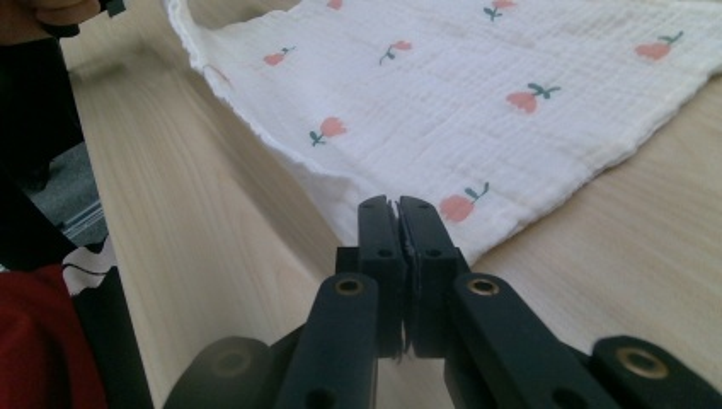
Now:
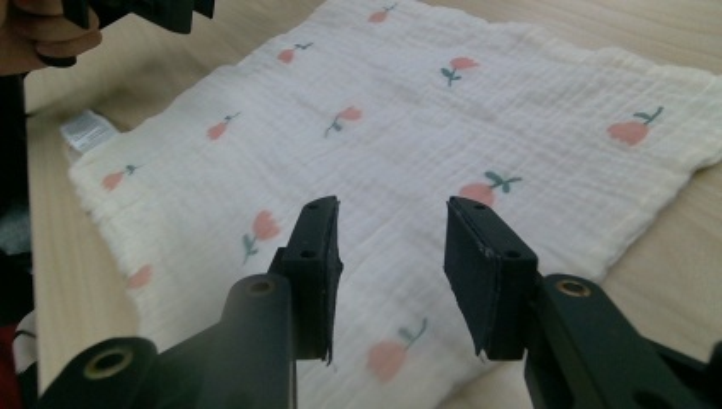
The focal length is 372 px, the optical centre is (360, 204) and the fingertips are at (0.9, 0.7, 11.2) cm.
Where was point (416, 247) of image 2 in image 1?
[472, 137]
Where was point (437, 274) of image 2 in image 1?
[494, 153]
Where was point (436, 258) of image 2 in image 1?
[491, 143]
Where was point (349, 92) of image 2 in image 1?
[399, 30]
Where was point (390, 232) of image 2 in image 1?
[448, 128]
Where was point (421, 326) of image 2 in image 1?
[484, 188]
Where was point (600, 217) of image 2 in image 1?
[630, 111]
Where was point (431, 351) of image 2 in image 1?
[495, 202]
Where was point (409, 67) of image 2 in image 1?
[453, 8]
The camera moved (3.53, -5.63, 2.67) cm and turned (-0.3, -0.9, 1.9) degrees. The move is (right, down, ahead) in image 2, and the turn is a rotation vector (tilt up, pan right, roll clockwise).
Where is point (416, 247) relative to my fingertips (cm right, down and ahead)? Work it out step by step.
Match in image 1: (472, 137)
Lens distortion: small
Without the rotation = (472, 137) rotated by (0.3, 0.9, -1.9) degrees = (476, 131)
Disparity in y = 131 - 247 = -116 px
Pixels from centre = 131 - 204 = -73 px
Depth = (focal length · move down - pixels from centre · move ahead) / disparity = (372 · (-5.63) - (-73) · 2.67) / (-116) = (-2094.36 - (-194.91)) / (-116) = -1899.45 / (-116) = 16.4 cm
Right of the camera = (x - centre x) · depth / focal length = (416 - 360) · 16.4 / 372 = 2.5 cm
Down from the camera = (y - centre y) · depth / focal length = (247 - 204) · 16.4 / 372 = 1.9 cm
From the fingertips = (right, down, depth) - fingertips = (2.5, 1.9, 16.4) - (0.9, 0.7, 11.2) = (1.6, 1.2, 5.2) cm
Would the fingertips close on that exact spot? no
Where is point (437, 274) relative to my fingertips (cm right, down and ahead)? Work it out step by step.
Match in image 1: (494, 153)
Lens distortion: small
Without the rotation = (494, 153) rotated by (0.3, 0.9, -1.9) degrees = (499, 146)
Disparity in y = 146 - 274 = -128 px
Pixels from centre = 146 - 204 = -58 px
Depth = (focal length · move down - pixels from centre · move ahead) / disparity = (372 · (-5.63) - (-58) · 2.67) / (-128) = (-2094.36 - (-154.86)) / (-128) = -1939.5 / (-128) = 15.2 cm
Right of the camera = (x - centre x) · depth / focal length = (437 - 360) · 15.2 / 372 = 3.1 cm
Down from the camera = (y - centre y) · depth / focal length = (274 - 204) · 15.2 / 372 = 2.9 cm
From the fingertips = (right, down, depth) - fingertips = (3.1, 2.9, 15.2) - (0.9, 0.7, 11.2) = (2.2, 2.2, 4.0) cm
Would the fingertips close on that exact spot? no
